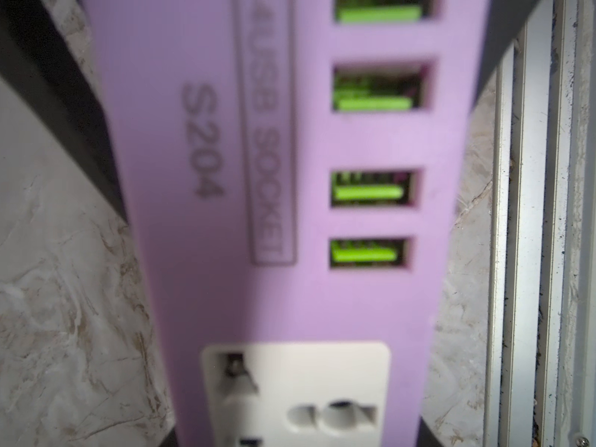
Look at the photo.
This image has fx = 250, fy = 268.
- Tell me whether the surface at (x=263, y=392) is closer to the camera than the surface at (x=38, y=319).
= yes
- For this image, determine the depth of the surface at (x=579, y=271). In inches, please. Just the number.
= 8.5
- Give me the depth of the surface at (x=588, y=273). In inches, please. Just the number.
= 8.5
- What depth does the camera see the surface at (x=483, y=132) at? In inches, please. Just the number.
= 8.8
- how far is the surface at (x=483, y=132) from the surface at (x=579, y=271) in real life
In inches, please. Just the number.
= 5.6
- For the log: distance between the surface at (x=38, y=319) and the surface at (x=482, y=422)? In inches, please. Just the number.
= 17.5
